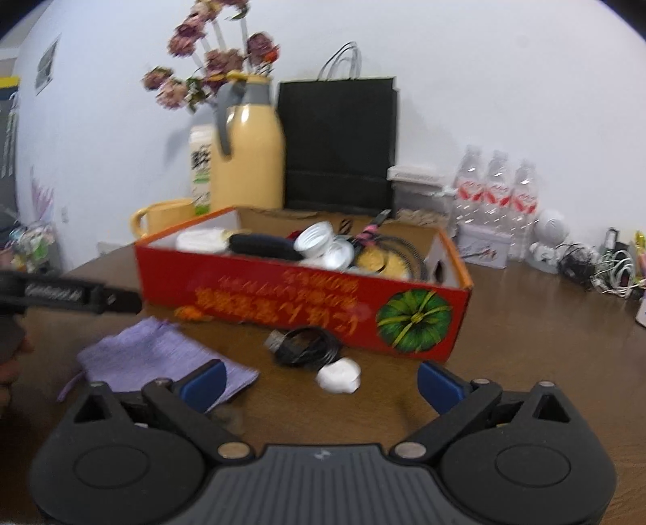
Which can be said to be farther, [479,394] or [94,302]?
[94,302]

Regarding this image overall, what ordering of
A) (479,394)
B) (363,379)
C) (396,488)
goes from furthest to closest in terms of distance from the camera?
(363,379) > (479,394) > (396,488)

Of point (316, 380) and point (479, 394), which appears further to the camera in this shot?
point (316, 380)

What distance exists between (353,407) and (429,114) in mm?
617

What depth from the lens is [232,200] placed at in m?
0.48

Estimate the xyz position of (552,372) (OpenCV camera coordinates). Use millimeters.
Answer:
(226, 79, 224)

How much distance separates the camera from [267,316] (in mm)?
261

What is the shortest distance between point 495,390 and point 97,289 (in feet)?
0.62

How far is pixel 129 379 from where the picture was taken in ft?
0.61

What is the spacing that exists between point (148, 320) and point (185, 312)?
4.0cm

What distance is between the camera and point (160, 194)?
2.814ft

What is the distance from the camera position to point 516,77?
0.43 metres

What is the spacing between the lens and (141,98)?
0.74m

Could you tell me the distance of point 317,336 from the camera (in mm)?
242

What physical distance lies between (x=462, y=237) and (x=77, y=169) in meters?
1.56

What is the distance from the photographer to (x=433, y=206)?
50.3 cm

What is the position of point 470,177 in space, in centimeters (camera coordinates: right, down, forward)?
(30.5, -23.6, 53.8)
